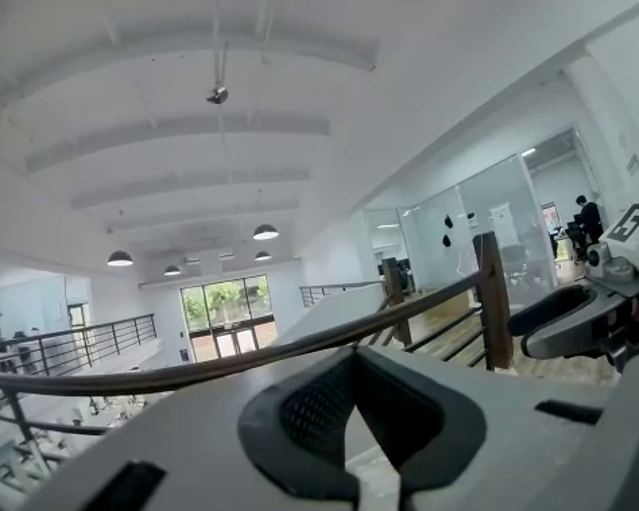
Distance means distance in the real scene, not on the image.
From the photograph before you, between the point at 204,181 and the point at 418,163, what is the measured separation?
13.992 ft

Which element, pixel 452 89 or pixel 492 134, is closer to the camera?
pixel 452 89

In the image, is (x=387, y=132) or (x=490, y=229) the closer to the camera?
(x=387, y=132)

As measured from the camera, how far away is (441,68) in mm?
1206

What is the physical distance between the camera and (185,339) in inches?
260.60

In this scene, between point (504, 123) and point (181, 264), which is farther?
point (181, 264)

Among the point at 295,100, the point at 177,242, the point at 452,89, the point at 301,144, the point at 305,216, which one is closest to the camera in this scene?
the point at 452,89

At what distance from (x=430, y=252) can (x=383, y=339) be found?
8.521 ft

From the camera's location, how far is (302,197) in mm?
5625

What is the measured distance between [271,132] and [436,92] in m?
2.614

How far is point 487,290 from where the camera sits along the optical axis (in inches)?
49.99

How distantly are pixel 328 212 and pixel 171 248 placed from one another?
19.231ft

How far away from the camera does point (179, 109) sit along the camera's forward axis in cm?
233.1

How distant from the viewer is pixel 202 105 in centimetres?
239.3

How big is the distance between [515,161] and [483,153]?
2.088ft

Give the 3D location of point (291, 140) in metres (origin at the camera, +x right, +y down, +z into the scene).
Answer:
(-0.571, -2.168, 3.573)

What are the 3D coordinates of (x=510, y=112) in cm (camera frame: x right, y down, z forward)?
(195.3, -152.2, 128.6)

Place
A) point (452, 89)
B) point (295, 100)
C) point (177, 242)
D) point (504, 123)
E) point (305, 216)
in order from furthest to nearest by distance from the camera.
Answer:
point (177, 242) > point (305, 216) > point (295, 100) > point (504, 123) > point (452, 89)

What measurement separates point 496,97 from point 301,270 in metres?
6.818

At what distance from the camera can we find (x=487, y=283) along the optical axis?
126.6 centimetres

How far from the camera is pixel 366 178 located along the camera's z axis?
2701 mm

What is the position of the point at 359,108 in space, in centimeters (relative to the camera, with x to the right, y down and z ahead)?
(51.6, -211.9, 248.4)

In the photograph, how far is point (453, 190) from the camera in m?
3.306
